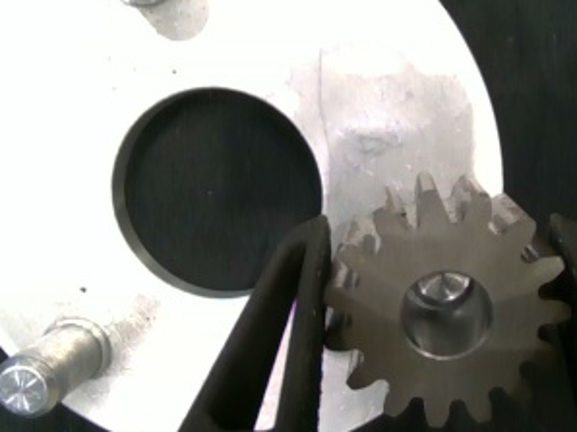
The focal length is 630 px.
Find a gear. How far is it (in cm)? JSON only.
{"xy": [440, 307], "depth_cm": 11.5}
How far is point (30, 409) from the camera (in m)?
0.14
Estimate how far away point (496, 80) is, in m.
0.15
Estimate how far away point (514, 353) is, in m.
0.10
